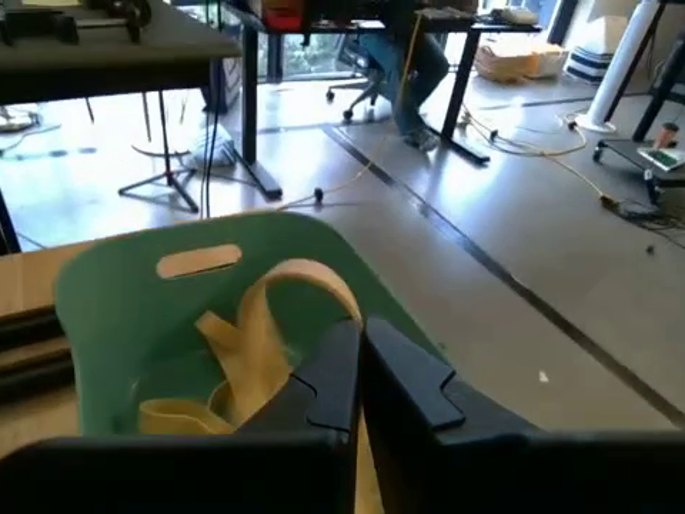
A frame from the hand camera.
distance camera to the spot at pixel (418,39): 7.9 feet
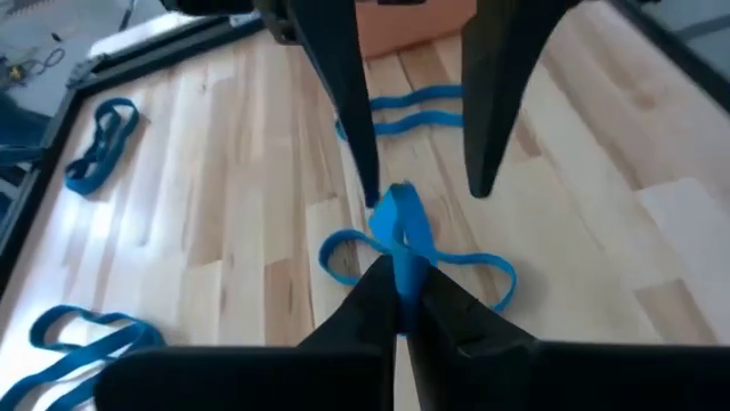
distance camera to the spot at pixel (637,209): 0.9 feet
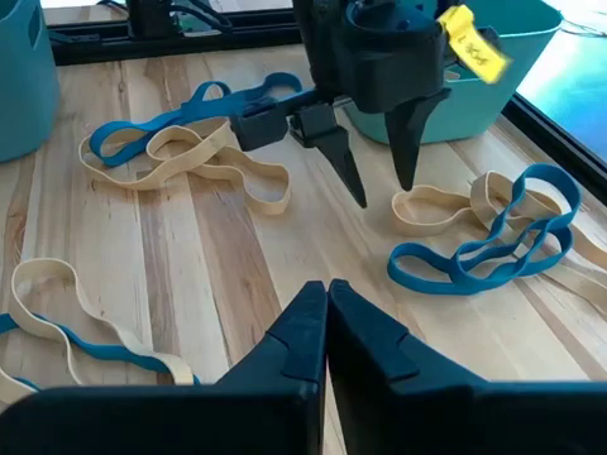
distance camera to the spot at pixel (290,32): 1.8 feet
